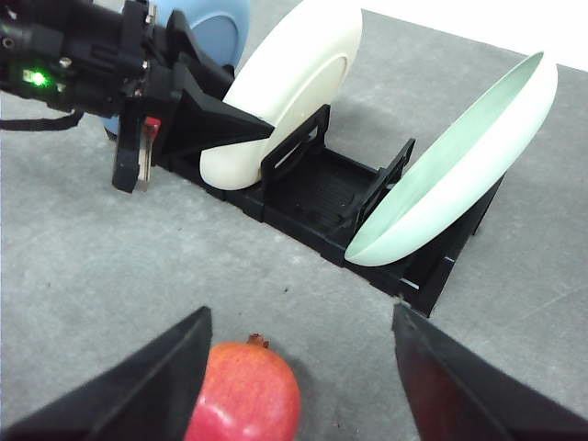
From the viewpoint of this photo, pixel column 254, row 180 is 369 mm away.
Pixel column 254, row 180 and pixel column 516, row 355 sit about 254 mm from each other.
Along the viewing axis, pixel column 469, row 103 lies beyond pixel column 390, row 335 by 204 mm.
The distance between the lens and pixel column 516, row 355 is 322 mm.
